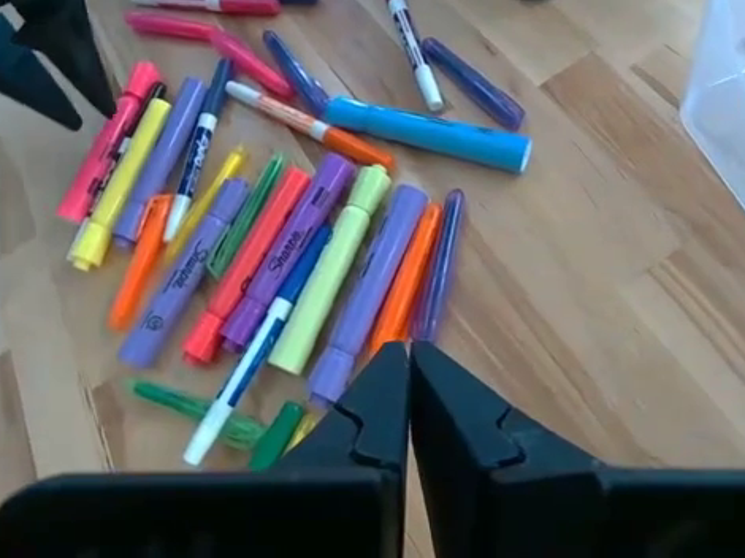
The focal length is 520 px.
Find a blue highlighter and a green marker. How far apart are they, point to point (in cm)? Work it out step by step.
Blue highlighter: at (496, 148), depth ~ 26.8 cm
Green marker: at (292, 352), depth ~ 25.3 cm
Gap in the image plane ~ 14.7 cm
Depth gap = 26.8 - 25.3 = 1.5 cm
Total distance = sqrt(gap in the image plane**2 + depth gap**2) = sqrt(14.7**2 + 1.5**2) = 14.8 cm
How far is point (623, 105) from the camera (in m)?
0.275
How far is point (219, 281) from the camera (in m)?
0.288
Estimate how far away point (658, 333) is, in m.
0.231
